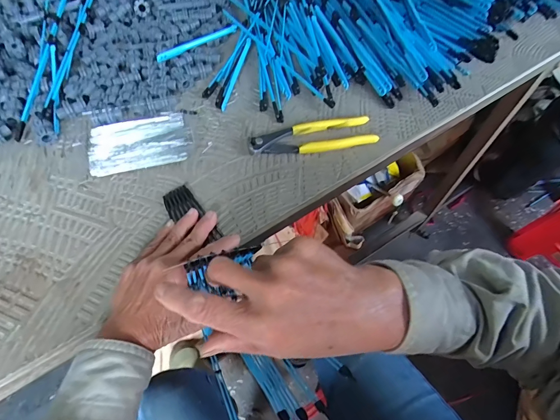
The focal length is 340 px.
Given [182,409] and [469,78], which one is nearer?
[182,409]

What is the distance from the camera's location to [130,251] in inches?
14.35

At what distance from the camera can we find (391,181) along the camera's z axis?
3.815 feet

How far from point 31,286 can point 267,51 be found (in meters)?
0.432

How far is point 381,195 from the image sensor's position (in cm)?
107.2

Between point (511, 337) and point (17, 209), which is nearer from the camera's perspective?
point (511, 337)

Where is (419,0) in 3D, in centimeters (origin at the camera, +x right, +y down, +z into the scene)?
(20.4, -30.7, 50.9)

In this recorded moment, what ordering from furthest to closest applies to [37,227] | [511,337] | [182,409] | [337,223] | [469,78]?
1. [337,223]
2. [469,78]
3. [182,409]
4. [37,227]
5. [511,337]

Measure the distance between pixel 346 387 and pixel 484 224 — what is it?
3.139ft

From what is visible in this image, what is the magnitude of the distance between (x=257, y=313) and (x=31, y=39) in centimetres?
55.7

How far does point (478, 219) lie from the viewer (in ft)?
3.970

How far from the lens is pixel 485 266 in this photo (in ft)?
0.867

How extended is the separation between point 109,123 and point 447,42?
1.556ft

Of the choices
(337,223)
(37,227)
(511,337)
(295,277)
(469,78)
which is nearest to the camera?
(295,277)

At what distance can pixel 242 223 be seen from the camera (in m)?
0.390

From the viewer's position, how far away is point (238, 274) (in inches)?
8.60

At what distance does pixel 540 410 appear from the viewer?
0.287 m

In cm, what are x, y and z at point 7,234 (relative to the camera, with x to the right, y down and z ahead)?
(-29.7, 2.7, 36.8)

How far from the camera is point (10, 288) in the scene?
0.337 m

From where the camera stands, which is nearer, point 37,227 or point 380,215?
point 37,227

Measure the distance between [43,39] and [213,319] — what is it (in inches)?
20.36

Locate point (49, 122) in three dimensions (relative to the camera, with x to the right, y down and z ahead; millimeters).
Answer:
(-296, -112, 434)

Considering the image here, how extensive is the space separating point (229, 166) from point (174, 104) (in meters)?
0.124
